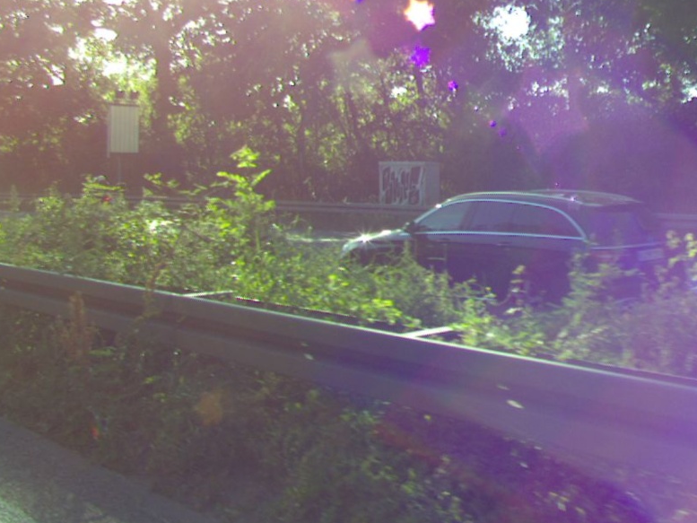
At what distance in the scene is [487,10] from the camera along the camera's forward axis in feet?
90.2

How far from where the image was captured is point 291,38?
2820 cm

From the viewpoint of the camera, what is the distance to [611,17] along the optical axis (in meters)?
19.9

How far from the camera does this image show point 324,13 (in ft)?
103

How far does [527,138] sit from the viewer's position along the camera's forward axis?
2511 cm

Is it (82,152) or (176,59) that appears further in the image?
(82,152)

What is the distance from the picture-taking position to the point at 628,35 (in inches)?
831

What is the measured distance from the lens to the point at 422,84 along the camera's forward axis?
31550mm

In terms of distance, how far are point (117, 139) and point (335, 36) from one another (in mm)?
16142

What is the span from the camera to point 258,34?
2903 cm

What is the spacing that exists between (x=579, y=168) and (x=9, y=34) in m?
35.9

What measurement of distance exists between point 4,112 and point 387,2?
107 feet

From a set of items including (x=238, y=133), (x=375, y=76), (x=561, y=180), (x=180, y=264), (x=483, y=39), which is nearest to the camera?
(x=180, y=264)

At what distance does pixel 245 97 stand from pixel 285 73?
3.66 metres

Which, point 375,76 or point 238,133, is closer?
point 375,76

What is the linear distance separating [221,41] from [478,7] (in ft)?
34.6

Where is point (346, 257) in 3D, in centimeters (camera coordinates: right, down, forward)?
(0, -4, 725)

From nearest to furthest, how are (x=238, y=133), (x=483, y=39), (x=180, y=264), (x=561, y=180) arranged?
(x=180, y=264) → (x=561, y=180) → (x=483, y=39) → (x=238, y=133)

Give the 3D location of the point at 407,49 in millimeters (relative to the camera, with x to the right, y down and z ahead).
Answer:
(1667, -5881, 25429)

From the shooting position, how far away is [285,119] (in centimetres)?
3594

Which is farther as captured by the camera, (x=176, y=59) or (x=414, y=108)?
(x=176, y=59)

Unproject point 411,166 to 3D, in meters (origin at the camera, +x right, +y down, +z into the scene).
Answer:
(1.91, -2.78, 27.14)

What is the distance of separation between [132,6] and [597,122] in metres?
22.1
